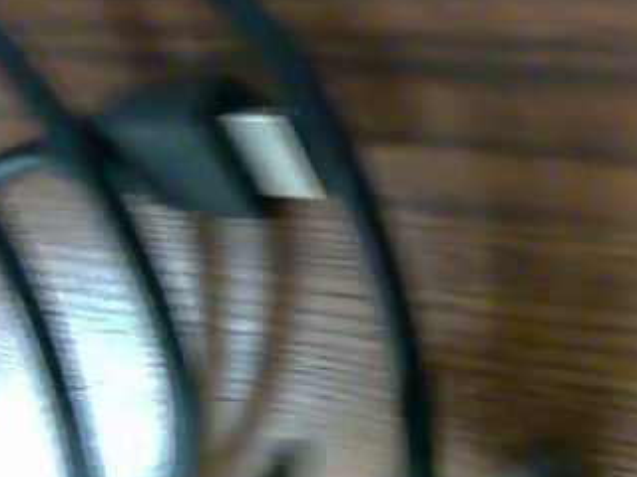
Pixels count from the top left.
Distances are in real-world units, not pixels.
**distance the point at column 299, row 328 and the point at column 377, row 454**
That's roughly 2.5 cm.

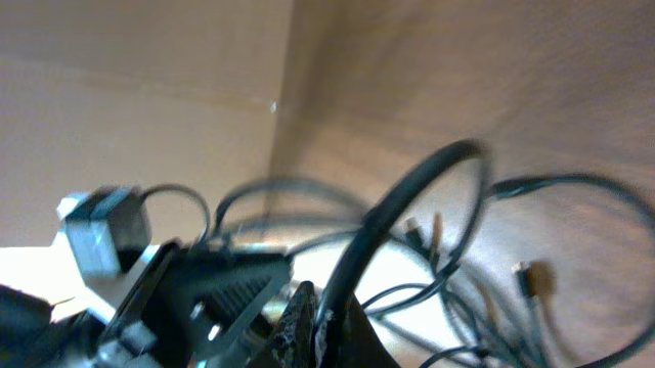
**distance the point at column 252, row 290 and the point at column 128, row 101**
That's roughly 71.8 cm.

